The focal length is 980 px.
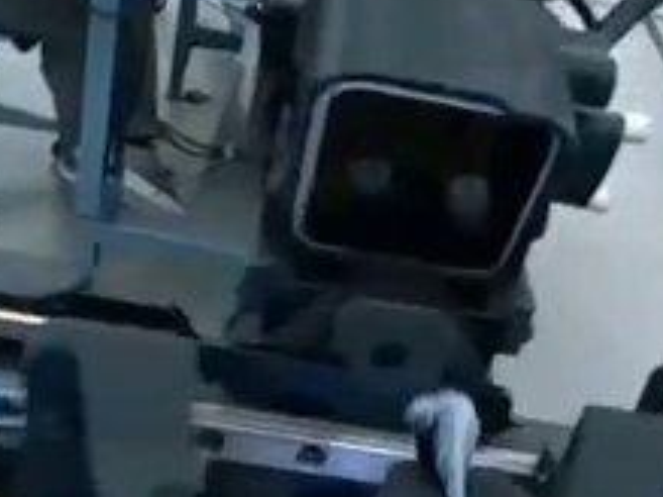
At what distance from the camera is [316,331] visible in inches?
7.66

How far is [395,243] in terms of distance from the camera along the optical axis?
19.8cm

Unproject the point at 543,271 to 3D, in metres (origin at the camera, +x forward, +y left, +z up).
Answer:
(2.800, -0.606, -0.068)

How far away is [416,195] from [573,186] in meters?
0.030

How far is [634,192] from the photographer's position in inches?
131.86

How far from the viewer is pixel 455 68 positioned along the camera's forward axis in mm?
174

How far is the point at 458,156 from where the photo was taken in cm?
18.1

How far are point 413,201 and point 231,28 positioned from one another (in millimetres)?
3142

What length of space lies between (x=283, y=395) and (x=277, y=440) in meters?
0.010

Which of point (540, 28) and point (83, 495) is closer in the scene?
point (83, 495)

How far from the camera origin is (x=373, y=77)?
0.556 ft

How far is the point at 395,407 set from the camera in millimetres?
195

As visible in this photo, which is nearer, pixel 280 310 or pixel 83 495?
pixel 83 495

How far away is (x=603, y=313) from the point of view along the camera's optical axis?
267.3cm

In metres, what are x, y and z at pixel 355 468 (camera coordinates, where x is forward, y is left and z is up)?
(0.189, -0.005, -0.043)

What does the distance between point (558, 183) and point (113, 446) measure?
0.093 metres

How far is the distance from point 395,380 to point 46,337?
0.068m

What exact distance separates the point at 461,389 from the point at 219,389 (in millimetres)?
48

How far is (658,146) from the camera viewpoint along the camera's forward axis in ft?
12.201

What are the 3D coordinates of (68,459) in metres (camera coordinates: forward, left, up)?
(0.169, 0.046, -0.037)
